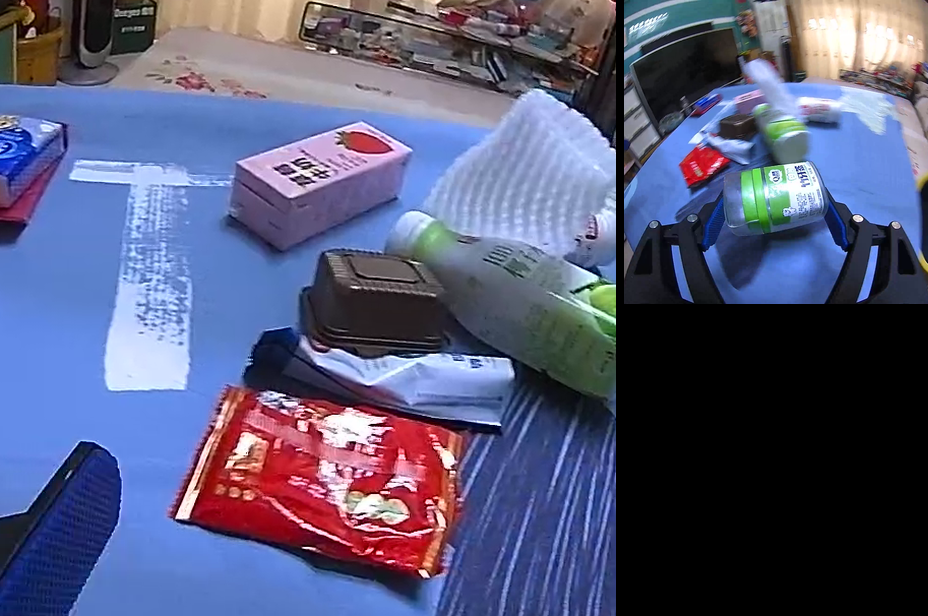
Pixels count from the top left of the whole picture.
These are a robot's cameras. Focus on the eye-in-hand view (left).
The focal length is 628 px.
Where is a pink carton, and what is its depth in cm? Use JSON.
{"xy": [321, 181], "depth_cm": 36.4}
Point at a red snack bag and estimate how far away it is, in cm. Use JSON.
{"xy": [331, 486], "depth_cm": 23.4}
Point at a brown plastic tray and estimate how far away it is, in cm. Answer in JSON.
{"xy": [377, 303], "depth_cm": 28.7}
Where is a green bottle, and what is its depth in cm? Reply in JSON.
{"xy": [535, 303], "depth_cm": 30.4}
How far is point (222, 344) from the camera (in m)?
0.296
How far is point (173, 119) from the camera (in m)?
0.443
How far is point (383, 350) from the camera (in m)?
0.289
